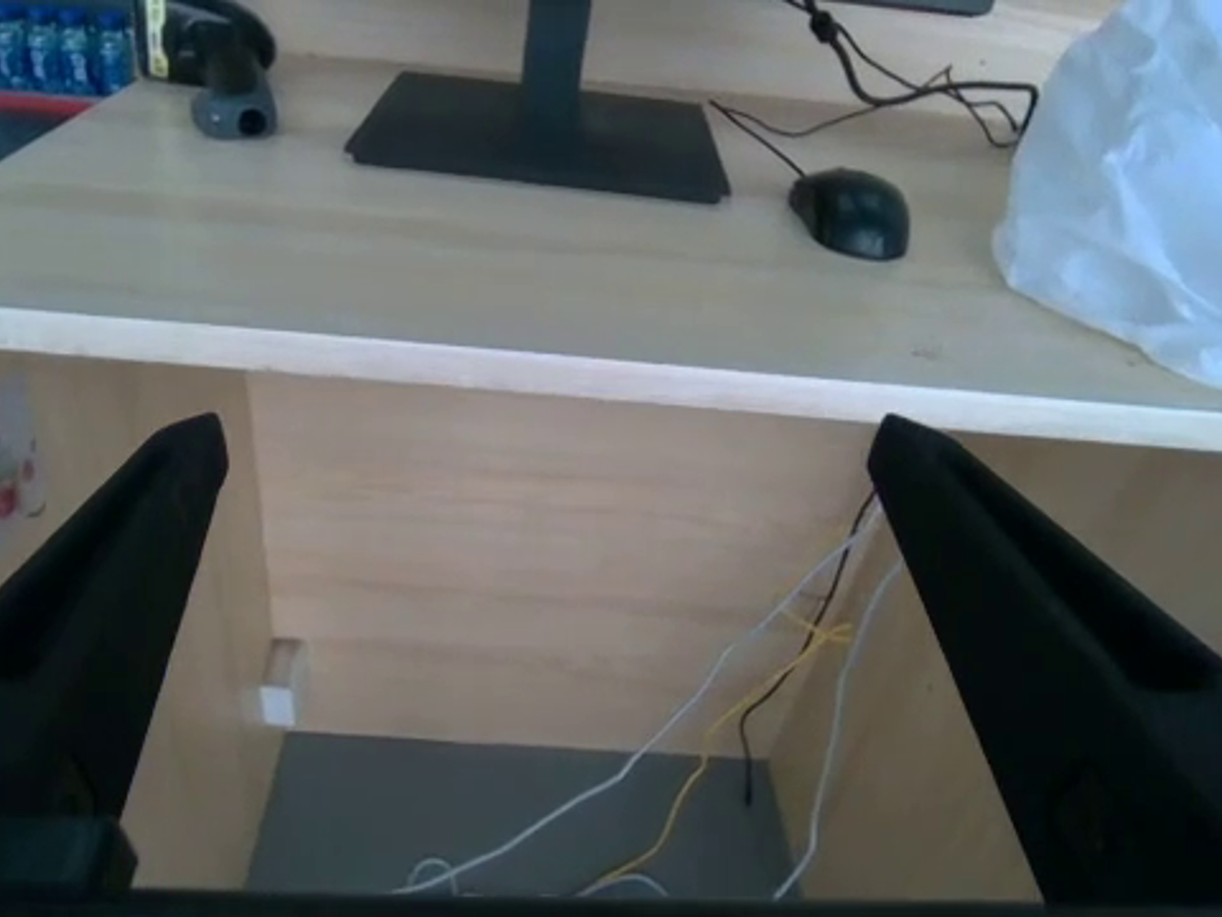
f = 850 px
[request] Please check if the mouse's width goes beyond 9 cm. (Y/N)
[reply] N.
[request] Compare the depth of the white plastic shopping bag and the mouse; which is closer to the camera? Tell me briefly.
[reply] Going with the white plastic shopping bag.
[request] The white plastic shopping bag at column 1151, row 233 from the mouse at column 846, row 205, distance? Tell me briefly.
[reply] Best guess: 13.4 cm.
